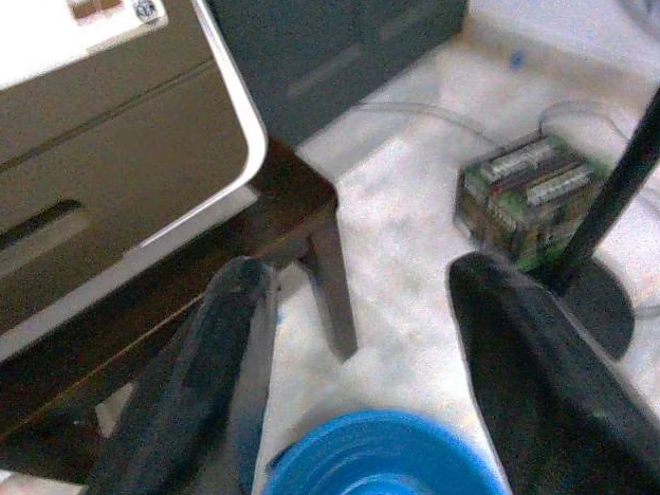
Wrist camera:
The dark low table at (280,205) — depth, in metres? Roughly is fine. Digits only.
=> 0.42
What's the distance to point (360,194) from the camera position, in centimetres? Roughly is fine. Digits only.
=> 100
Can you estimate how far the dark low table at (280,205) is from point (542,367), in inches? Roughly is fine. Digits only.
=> 15
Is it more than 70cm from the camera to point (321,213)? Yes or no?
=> no
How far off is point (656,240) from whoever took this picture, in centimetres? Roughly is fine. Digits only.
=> 81
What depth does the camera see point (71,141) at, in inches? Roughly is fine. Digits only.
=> 10
